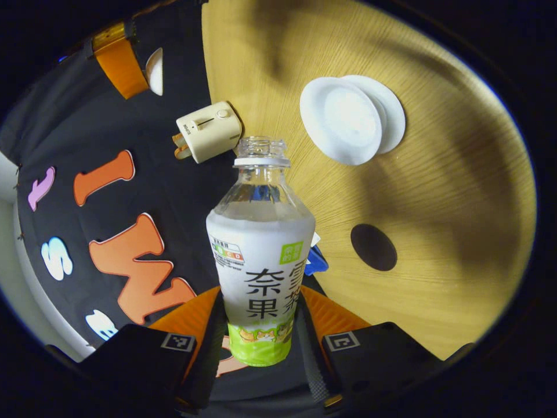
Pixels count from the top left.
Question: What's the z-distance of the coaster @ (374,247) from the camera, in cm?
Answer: 28.6

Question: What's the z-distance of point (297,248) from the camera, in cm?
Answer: 8.4

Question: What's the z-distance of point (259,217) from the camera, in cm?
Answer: 7.9

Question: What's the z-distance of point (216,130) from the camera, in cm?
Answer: 40.5

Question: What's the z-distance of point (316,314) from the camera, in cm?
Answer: 9.4

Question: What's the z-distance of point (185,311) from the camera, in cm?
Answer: 8.7

